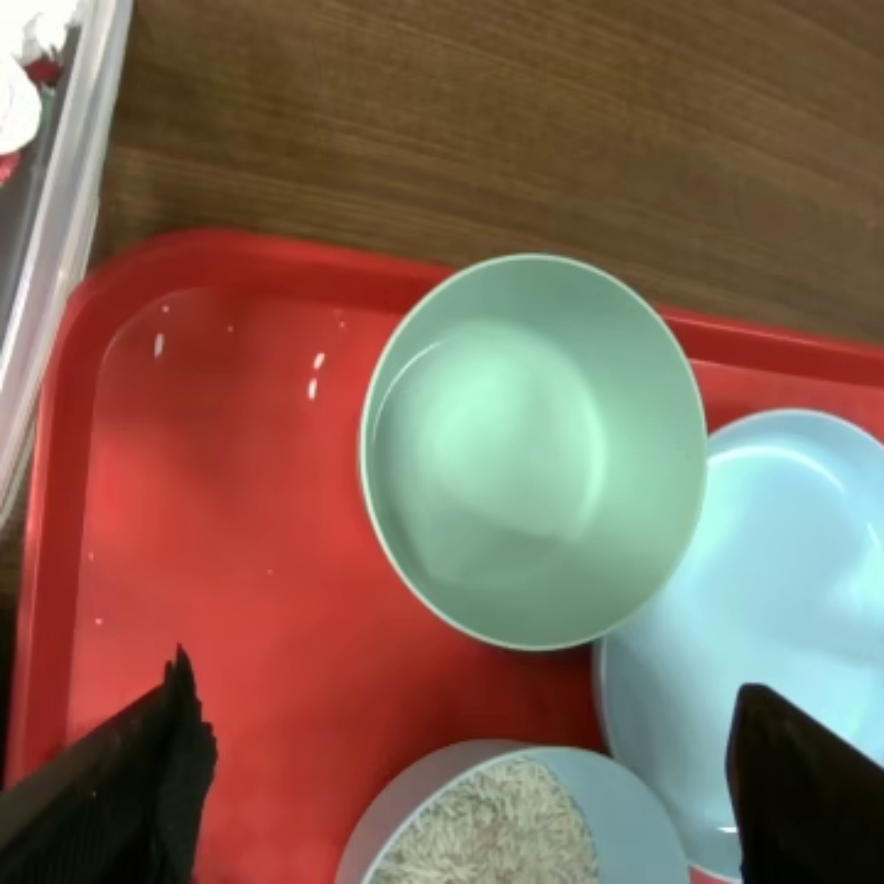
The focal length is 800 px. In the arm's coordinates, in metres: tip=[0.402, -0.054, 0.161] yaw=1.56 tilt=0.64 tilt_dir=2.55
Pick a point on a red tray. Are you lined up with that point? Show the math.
Red tray: pixel (205, 551)
Where the gripper would land if lowered vertically: (259, 582)
Gap right in the image ≈ -0.016 m
Gap up in the image ≈ 0.010 m
Image right, in the arm's axes = (cos(yaw), sin(yaw)) = (cos(1.56), sin(1.56)) = (0.011, 1.000)
Image up, in the arm's axes = (-sin(yaw), cos(yaw)) = (-1.000, 0.011)
Move = gap right × image right + gap up × image up = -0.016 × (0.011, 1.000) + 0.010 × (-1.000, 0.011) = (-0.010, -0.016) m
Goal = tip + move = (0.402, -0.054) + (-0.010, -0.016) = (0.392, -0.070) m
Length of the move = √((-0.010)² + (-0.016)²) = 0.019 m
Lined up (within 0.02 m)? 0.019 < 0.02, so yes
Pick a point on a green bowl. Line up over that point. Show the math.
Green bowl: pixel (531, 426)
Where the gripper would land if lowered vertically: (259, 582)
Gap right in the image ≈ 0.096 m
Gap up in the image ≈ 0.054 m
Image right, in the arm's axes = (cos(yaw), sin(yaw)) = (cos(1.56), sin(1.56)) = (0.011, 1.000)
Image up, in the arm's axes = (-sin(yaw), cos(yaw)) = (-1.000, 0.011)
Move = gap right × image right + gap up × image up = 0.096 × (0.011, 1.000) + 0.054 × (-1.000, 0.011) = (-0.053, 0.097) m
Goal = tip + move = (0.402, -0.054) + (-0.053, 0.097) = (0.349, 0.043) m
Length of the move = √((-0.053)² + 0.097²) = 0.111 m
Lined up before the move (within 0.02 m)? 0.111 ≥ 0.02, so no
